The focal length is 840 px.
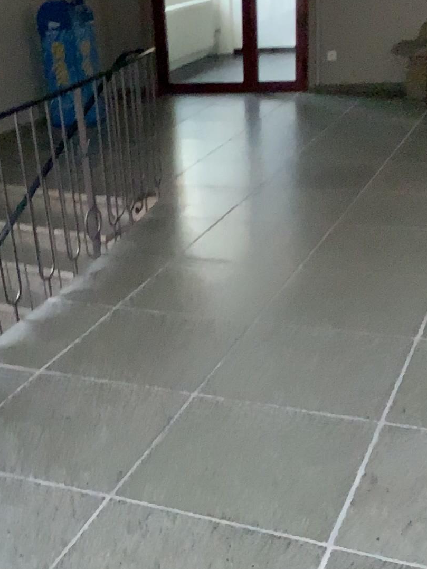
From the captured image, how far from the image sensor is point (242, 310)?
148 inches

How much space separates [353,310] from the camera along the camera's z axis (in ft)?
12.1

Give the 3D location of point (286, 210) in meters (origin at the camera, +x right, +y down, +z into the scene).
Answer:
(0.42, -0.42, 4.94)

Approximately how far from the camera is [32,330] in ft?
12.1

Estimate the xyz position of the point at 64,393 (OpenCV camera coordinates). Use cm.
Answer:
(-56, 41, 313)

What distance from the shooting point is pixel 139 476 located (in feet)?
8.53

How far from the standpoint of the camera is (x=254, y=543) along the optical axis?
2276 mm

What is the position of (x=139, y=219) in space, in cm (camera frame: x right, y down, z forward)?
(-43, -38, 492)

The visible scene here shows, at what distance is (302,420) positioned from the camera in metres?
2.86

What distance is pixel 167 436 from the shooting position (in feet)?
9.21

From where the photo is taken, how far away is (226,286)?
4011 millimetres

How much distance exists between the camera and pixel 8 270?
4.46m
